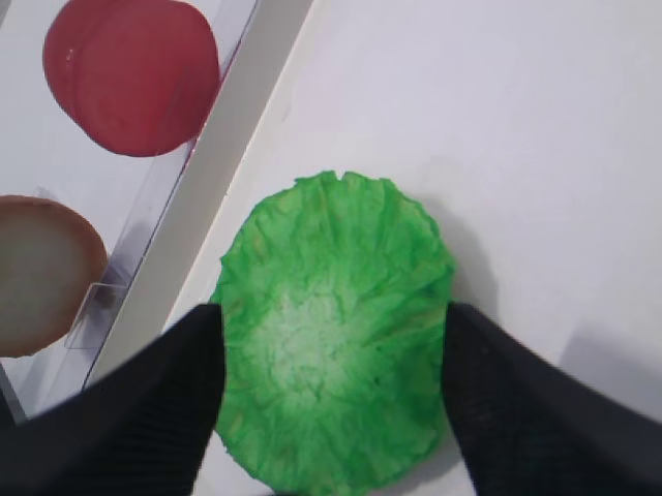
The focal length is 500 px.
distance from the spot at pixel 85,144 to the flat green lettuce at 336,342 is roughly 304 mm
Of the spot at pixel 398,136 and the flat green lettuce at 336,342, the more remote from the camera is the spot at pixel 398,136.
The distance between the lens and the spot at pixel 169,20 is 249 mm.
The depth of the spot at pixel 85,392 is 80 mm.
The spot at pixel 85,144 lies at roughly 393 mm from the camera.
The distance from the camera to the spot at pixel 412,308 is 168 mm.
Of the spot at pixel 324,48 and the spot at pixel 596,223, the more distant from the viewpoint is the spot at pixel 324,48.
